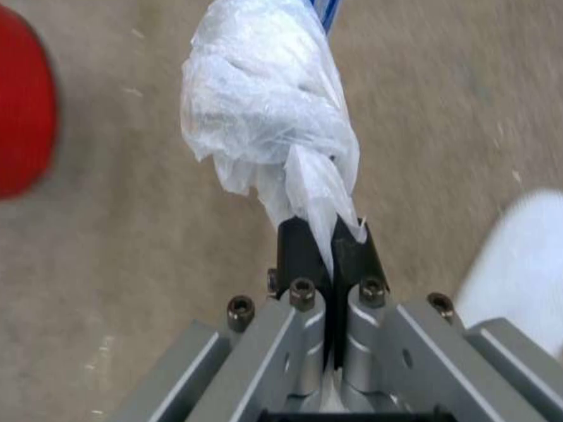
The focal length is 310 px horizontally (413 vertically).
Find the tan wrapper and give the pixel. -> This image doesn't seem to have a tan wrapper in it.
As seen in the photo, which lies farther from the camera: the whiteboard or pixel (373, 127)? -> I don't see the whiteboard anywhere in the frame.
